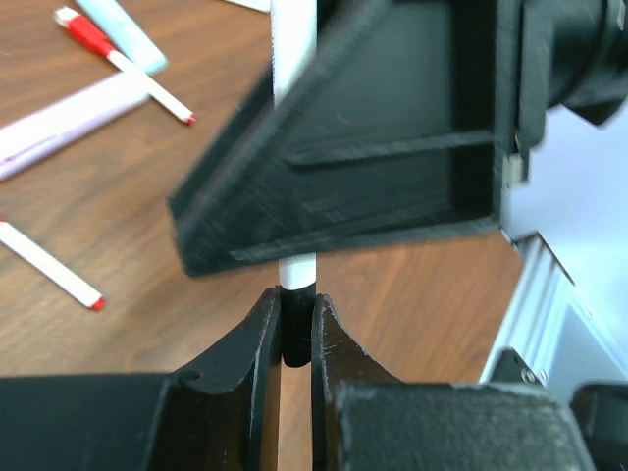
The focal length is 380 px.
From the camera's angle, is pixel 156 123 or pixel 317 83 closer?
pixel 317 83

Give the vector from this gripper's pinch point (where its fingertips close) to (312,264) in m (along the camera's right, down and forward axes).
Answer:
(0.006, -0.016, -0.021)

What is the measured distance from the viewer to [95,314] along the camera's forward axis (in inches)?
9.11

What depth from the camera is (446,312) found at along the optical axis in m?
0.399

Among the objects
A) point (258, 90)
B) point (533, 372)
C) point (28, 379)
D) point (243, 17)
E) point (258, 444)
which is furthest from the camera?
point (533, 372)

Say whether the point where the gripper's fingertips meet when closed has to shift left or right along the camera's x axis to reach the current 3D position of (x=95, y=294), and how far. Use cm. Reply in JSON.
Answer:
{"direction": "left", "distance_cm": 12.7}

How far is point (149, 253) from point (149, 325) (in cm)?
4.8

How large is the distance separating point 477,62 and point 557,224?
0.515 m

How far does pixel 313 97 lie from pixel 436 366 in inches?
13.44

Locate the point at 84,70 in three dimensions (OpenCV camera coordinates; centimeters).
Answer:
(-17.0, -12.2, 27.3)

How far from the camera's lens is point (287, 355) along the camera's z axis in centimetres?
13.3

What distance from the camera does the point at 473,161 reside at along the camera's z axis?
0.096 metres

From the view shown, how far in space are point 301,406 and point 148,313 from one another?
0.130 meters

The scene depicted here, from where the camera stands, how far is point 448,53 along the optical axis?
0.302ft

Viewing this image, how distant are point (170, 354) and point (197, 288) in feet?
0.154

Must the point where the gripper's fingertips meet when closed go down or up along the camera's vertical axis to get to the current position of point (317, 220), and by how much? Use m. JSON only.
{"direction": "up", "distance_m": 0.029}

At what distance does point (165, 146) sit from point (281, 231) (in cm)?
23.3

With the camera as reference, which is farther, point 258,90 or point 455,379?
point 455,379

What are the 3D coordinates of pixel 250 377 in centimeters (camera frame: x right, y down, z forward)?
(-1.3, 2.7, 7.4)

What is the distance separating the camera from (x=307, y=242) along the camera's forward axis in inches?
3.77

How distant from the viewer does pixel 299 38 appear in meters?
0.087

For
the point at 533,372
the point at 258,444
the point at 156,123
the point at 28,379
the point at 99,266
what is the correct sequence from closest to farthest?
the point at 28,379 → the point at 258,444 → the point at 99,266 → the point at 156,123 → the point at 533,372

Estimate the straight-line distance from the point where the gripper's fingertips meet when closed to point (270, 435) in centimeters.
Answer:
5.6

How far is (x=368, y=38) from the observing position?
0.283 feet

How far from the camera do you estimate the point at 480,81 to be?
0.089 m

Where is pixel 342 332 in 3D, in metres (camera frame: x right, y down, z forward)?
(0.006, 0.025, 0.100)
